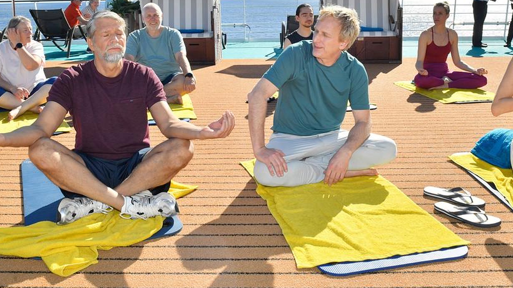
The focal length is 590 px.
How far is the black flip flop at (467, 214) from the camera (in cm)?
290.4
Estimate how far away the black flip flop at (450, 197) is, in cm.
315.4
